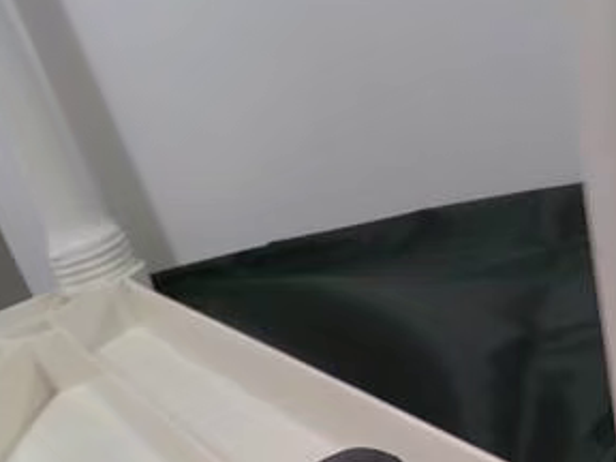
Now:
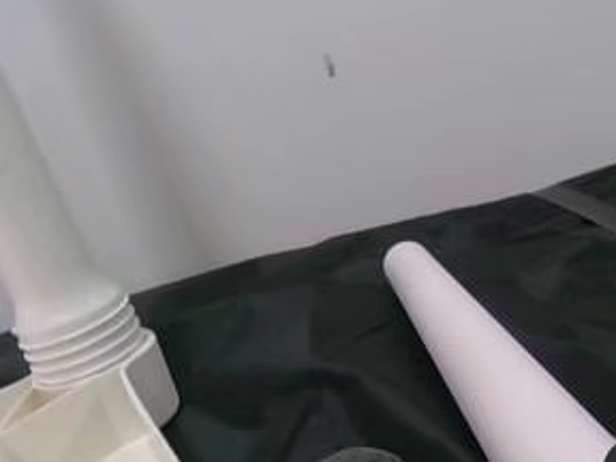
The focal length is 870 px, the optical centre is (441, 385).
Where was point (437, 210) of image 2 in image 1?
out of view
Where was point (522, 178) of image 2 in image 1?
out of view
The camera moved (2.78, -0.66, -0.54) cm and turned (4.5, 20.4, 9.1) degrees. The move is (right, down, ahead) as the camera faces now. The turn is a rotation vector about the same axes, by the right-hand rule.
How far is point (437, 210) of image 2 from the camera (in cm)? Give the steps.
Same point in image 1: out of view, so can't triangulate
Depth by eye ≈ 54.9 cm
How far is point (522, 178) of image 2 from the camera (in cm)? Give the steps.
Same point in image 1: out of view, so can't triangulate
Depth by eye ≈ 54.9 cm
